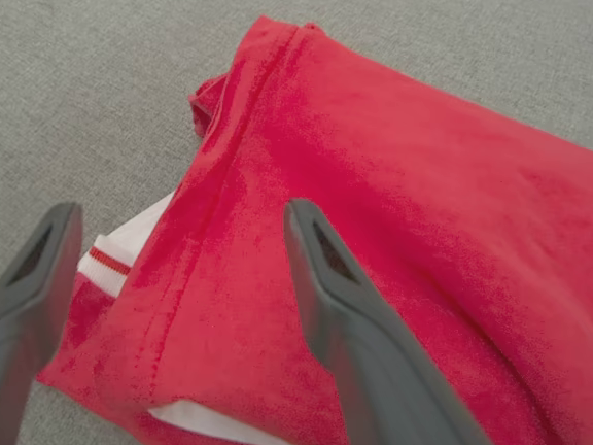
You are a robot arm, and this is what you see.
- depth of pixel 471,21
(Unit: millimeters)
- Its depth is about 305 millimeters.
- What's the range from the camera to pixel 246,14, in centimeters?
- It's roughly 28.7 centimeters from the lens.
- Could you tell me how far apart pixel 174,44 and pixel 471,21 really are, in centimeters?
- They're about 16.9 centimeters apart.
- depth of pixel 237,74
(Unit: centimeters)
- It's roughly 19.6 centimeters from the lens.
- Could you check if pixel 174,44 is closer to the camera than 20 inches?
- yes
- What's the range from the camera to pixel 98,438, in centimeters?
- That's 16.1 centimeters.
